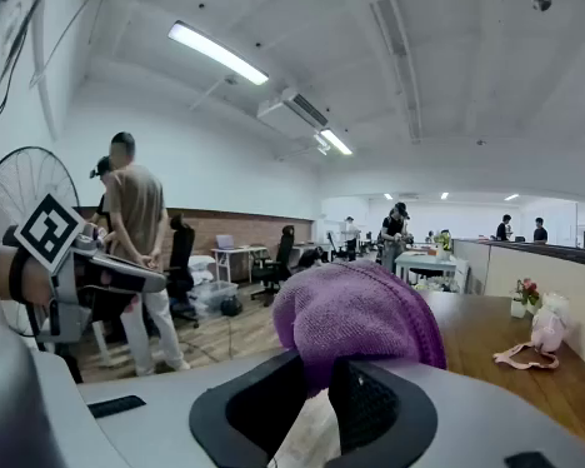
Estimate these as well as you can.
Question: distance from camera to the point at [266, 188] in m? No need to be exact. Digits only.
Answer: 4.1

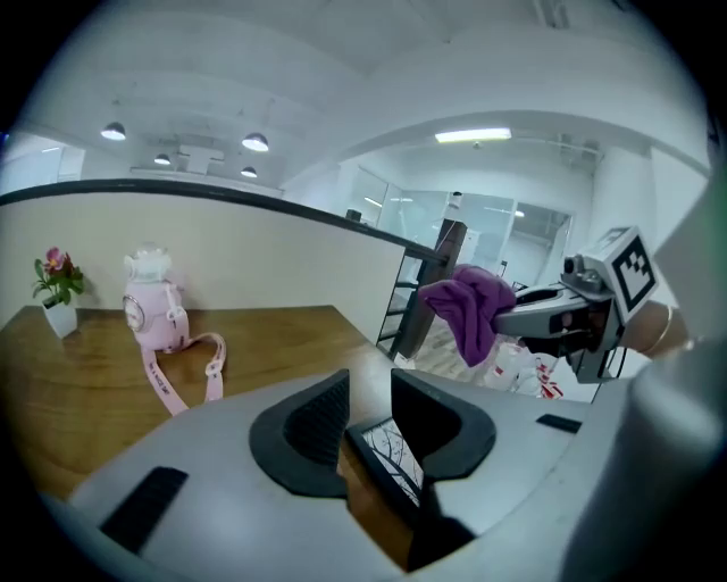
Question: distance from camera to the point at [501, 210] in m? No need to be exact. Digits only.
Answer: 2.4

